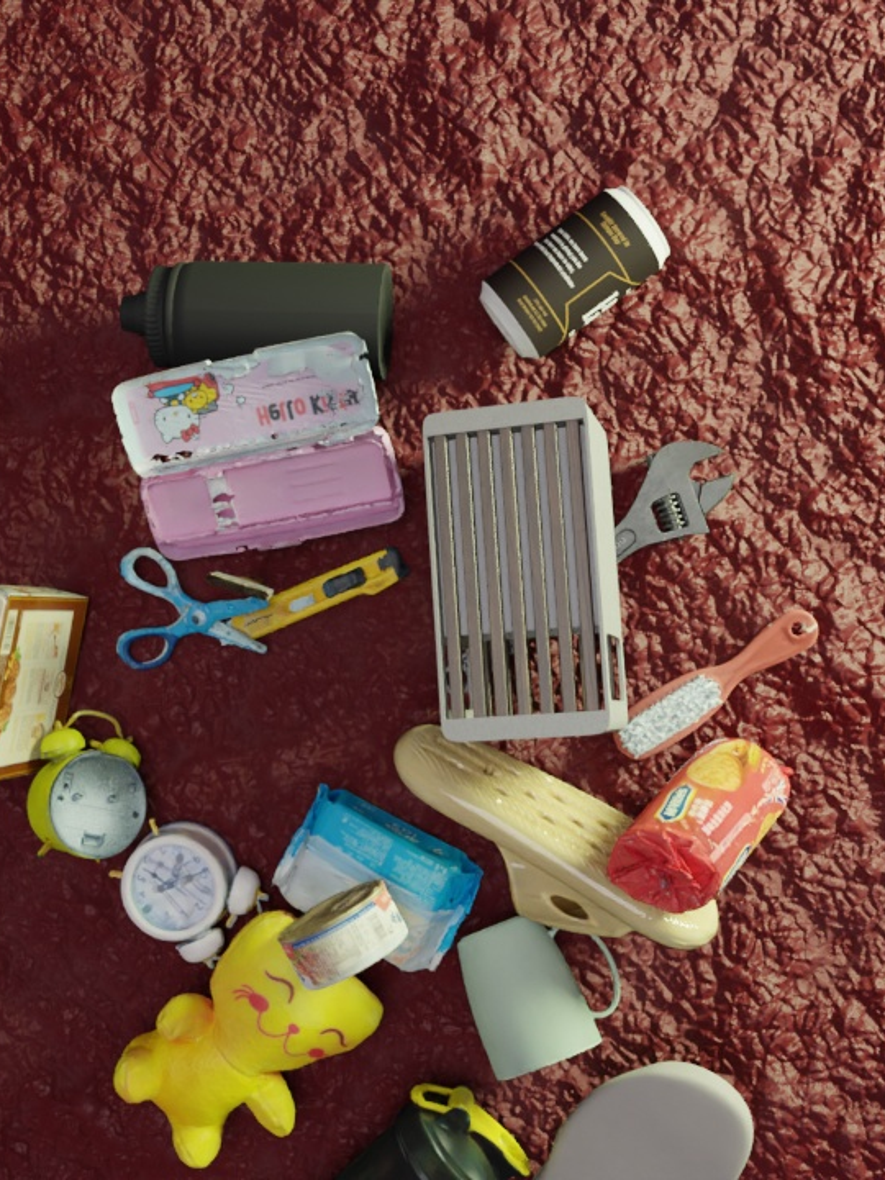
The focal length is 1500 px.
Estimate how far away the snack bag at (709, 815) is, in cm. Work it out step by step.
Opposite edges: (760, 746), (634, 899)
Real size parallel to the image plane ≈ 13.9 cm
Size in the image = √((760 − 634)² + (899 − 746)²) = 198 px
Depth = focal length × real size / size in the image = 1500 × 13.9 / 198 = 105.3 cm
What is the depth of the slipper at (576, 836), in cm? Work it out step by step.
Opposite edges: (395, 765), (719, 928)
Real size parallel to the image plane ≈ 26.6 cm
Size in the image = √((719 − 395)² + (928 − 765)²) = 363 px
Depth = focal length × real size / size in the image = 1500 × 26.6 / 363 = 109.9 cm
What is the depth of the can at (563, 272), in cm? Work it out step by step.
Opposite edges: (498, 329), (651, 214)
Real size parallel to the image plane ≈ 14.1 cm
Size in the image = √((651 − 498)² + (329 − 214)²) = 191 px
Depth = focal length × real size / size in the image = 1500 × 14.1 / 191 = 110.7 cm
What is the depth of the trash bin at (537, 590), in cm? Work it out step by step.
Opposite edges: (515, 402), (537, 738)
Real size parallel to the image plane ≈ 24.1 cm
Size in the image = √((537 − 515)² + (738 − 402)²) = 337 px
Depth = focal length × real size / size in the image = 1500 × 24.1 / 337 = 107.3 cm
